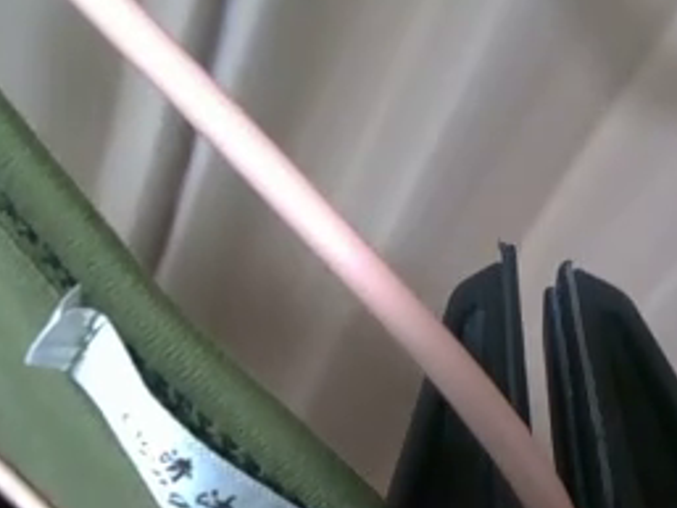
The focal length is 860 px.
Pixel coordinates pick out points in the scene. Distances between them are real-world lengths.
What's the length of the vector from pixel (127, 143) to pixel (628, 243)? A rough figure will do.
459 mm
Checking: how far is pixel (127, 143) from my camera right now? A rough figure will do.
807 mm
Relative to the camera, is pixel (391, 75) farther off than pixel (140, 135)?
No
How far is pixel (61, 98) from me, looking through this camera? A rough figure will do.
832 mm
How much is the distance from pixel (391, 75) to pixel (140, 135)? A rough figure will do.
294 mm
Can you measure pixel (230, 235) to pixel (61, 98)? A rough figure will do.
192 mm
